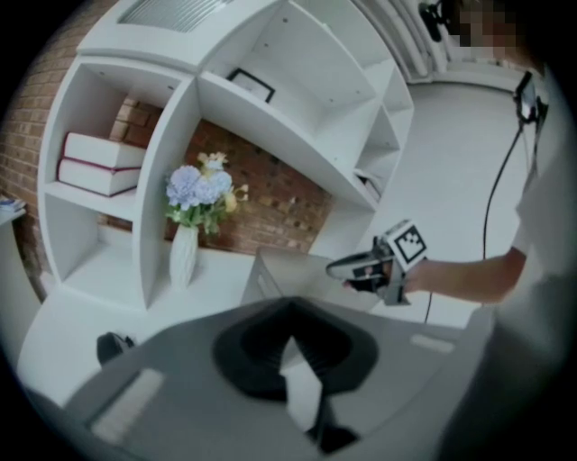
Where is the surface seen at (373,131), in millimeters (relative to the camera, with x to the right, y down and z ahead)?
(366, -437, 461)

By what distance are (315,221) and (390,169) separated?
0.478m

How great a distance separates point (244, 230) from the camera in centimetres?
60.0

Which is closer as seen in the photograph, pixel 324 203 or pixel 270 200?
pixel 270 200

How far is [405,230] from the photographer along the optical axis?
0.616 ft

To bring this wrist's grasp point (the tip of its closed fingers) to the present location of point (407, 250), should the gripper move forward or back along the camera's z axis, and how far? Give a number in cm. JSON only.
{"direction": "forward", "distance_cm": 7.3}

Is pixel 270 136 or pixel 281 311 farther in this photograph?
pixel 270 136

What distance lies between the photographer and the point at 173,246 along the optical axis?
0.293 m

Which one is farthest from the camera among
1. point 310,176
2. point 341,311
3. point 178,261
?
point 310,176

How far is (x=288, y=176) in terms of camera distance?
594mm

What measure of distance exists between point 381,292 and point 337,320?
232mm

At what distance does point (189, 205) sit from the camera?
9.59 inches

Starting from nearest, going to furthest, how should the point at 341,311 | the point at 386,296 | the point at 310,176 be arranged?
the point at 341,311
the point at 386,296
the point at 310,176

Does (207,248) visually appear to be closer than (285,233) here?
Yes

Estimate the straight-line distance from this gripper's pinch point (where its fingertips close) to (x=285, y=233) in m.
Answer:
0.614

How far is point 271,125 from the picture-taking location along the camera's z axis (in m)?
0.241

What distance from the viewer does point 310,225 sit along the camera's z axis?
2.582 ft

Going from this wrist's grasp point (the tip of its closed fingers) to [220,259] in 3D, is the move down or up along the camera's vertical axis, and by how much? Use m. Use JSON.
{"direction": "down", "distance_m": 0.063}

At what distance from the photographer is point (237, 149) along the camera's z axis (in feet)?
1.452

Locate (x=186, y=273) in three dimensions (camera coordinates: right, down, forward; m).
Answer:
(-0.297, 0.120, 0.324)

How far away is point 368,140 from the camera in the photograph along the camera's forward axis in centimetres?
53.5

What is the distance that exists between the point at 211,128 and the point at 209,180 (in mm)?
325

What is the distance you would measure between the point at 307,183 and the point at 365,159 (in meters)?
0.325

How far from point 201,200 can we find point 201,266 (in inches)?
14.75

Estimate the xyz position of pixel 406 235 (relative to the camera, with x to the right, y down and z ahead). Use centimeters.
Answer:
(19.3, 0.7, 18.6)

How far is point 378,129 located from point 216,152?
0.649 m

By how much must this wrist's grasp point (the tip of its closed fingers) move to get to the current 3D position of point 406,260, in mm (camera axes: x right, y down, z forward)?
(183, -5, 71)
